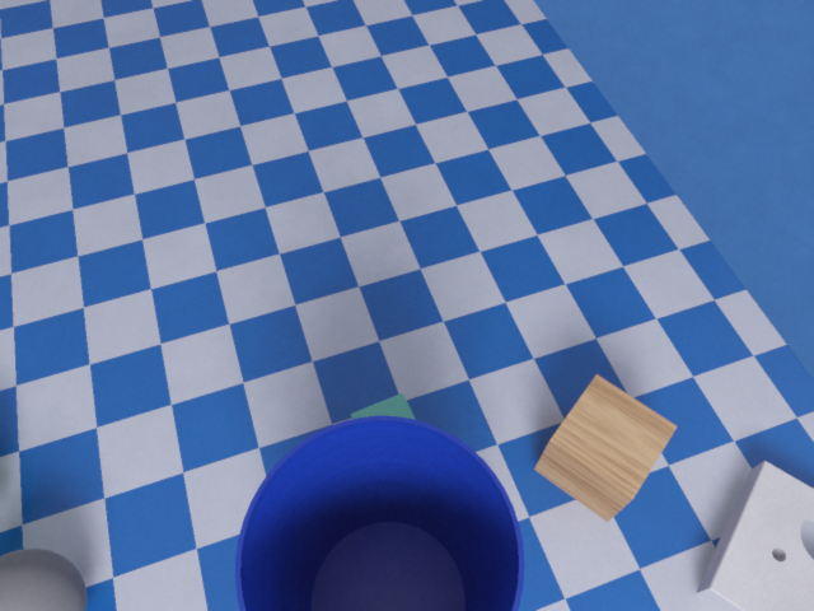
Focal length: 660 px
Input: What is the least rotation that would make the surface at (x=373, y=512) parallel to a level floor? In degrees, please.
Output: 81
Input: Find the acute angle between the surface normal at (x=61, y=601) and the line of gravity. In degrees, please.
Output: 62
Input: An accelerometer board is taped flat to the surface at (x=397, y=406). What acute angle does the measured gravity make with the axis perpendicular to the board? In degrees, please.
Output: 0
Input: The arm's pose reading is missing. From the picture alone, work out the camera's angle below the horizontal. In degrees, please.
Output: 59
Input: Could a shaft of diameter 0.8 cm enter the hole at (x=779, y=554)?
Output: Nope.
